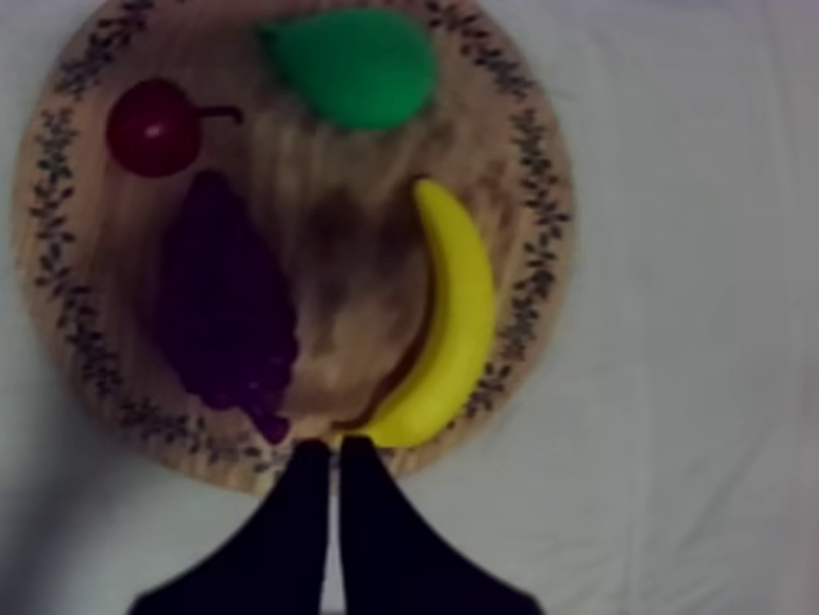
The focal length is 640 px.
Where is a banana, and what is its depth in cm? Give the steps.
Location: (450, 318)
Opposite edges: (404, 447), (469, 212)
Span in pixels = sqrt((469 - 404)^2 + (447 - 212)^2) = 244 px
Physical span: about 12.4 cm
Depth = focal length * physical span / span in pixels = 640 * 12.4 / 244 = 32.5 cm
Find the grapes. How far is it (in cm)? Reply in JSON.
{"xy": [221, 309], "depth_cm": 27.4}
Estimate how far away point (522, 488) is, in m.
0.376
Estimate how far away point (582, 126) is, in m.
0.352
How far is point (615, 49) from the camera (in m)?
0.351
